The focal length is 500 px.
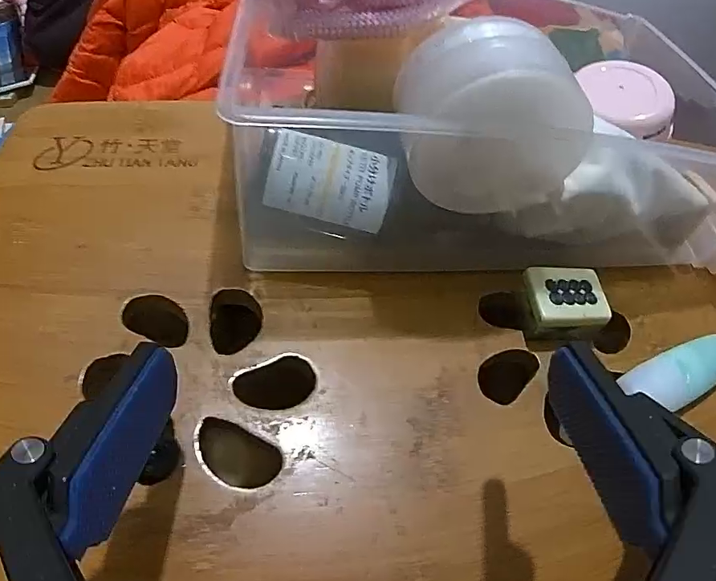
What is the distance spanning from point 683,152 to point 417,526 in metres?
0.161

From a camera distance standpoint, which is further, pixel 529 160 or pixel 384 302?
pixel 384 302

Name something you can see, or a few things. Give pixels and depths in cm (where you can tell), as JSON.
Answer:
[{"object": "block", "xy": [567, 302], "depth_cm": 17.6}, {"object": "bottle", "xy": [677, 372], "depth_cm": 16.6}, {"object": "orange jacket", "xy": [156, 31]}]

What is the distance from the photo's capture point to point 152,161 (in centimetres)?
20.8

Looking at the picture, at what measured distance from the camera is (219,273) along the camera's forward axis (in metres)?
0.181

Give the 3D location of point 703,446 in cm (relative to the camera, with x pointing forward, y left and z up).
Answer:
(7.0, -6.2, -3.1)

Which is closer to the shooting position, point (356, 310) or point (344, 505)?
point (344, 505)

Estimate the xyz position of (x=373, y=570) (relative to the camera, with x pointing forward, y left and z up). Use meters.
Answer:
(0.128, -0.004, -0.083)

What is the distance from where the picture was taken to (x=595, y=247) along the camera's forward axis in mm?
197

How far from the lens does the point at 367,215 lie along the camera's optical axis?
16.3cm

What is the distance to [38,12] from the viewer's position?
0.688 metres

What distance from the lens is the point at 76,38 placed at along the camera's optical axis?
692 mm

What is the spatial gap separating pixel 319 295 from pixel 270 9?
10.4 cm

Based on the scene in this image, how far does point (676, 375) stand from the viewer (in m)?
0.166

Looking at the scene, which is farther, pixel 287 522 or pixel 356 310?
pixel 356 310

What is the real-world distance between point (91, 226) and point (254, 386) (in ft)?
0.320

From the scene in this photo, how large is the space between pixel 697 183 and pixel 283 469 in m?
0.193

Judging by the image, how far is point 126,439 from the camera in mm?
89
